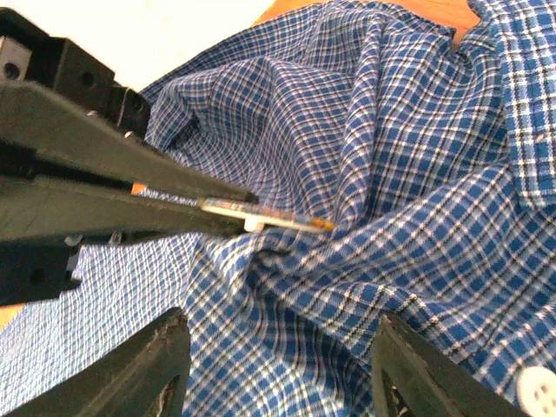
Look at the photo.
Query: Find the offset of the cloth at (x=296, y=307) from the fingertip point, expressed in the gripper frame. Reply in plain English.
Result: Reaching the cloth means the fingers travel 0.2 inches right, 0.0 inches up and 0.2 inches forward.
